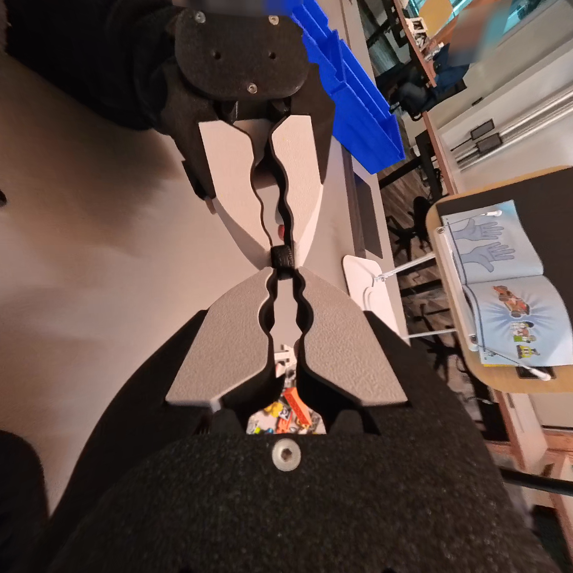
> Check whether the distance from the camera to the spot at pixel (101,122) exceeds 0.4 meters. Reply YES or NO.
NO
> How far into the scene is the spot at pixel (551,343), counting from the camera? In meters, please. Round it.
approximately 0.32 meters
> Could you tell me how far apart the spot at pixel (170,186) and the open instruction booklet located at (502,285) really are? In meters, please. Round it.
approximately 0.49 meters
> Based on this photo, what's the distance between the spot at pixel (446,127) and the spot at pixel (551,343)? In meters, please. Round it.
approximately 5.49 meters
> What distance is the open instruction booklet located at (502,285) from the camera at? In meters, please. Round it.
approximately 0.37 meters
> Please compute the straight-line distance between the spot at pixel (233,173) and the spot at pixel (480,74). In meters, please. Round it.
approximately 6.29 meters
